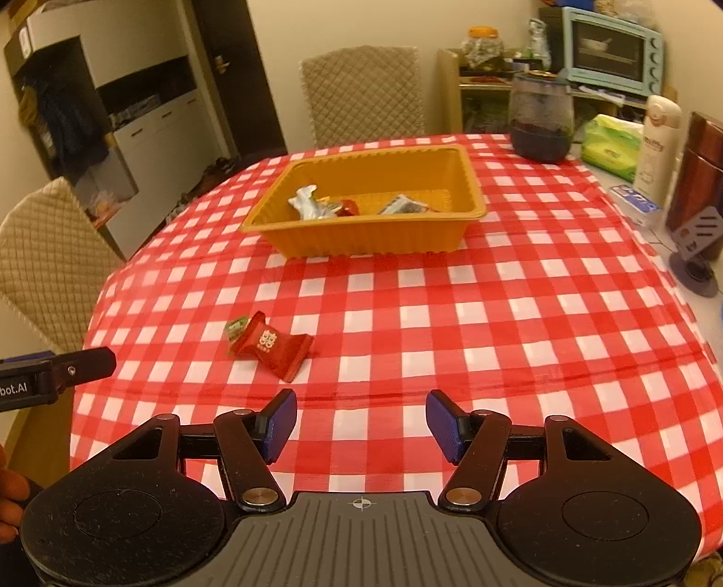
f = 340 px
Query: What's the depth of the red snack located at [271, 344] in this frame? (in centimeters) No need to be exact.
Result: Somewhere near 30 centimeters.
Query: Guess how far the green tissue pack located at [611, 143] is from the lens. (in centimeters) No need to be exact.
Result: It's roughly 48 centimeters from the lens.
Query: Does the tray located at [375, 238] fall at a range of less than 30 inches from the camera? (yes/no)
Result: Yes.
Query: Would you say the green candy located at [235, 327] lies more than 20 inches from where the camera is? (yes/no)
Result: No.
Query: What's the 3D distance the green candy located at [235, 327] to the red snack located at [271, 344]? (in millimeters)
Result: Around 65 millimeters.
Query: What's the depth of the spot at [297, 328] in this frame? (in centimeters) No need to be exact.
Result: Depth: 35 centimeters.
